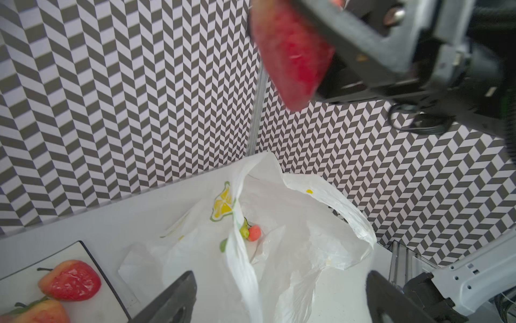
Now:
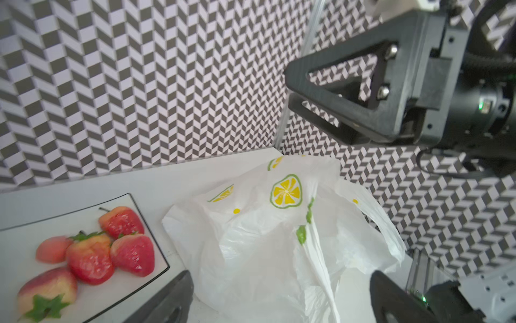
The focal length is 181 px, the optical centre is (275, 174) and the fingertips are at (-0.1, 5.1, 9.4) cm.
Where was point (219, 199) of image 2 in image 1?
[173, 231]
